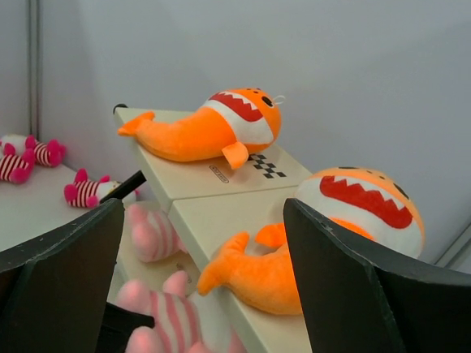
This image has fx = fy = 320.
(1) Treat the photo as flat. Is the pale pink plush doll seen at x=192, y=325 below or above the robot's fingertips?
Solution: below
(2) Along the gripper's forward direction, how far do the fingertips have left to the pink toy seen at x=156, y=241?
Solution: 13.4 centimeters
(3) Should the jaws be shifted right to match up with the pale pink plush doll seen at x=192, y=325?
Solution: no
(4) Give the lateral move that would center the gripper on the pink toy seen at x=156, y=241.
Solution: left by 7.8 centimeters
